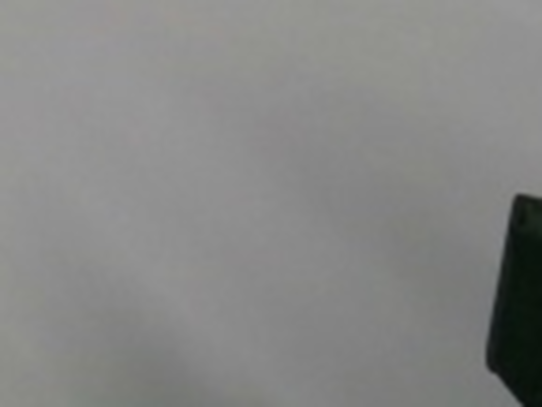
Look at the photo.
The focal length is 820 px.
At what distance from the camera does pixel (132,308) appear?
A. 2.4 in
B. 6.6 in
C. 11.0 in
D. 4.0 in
B
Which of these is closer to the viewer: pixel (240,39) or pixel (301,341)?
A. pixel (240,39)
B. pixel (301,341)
B
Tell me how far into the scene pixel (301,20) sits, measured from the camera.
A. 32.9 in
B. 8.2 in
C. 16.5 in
B
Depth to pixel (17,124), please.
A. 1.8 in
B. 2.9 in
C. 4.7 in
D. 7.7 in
D
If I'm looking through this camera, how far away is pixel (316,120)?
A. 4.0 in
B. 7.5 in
B
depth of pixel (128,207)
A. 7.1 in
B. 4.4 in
A
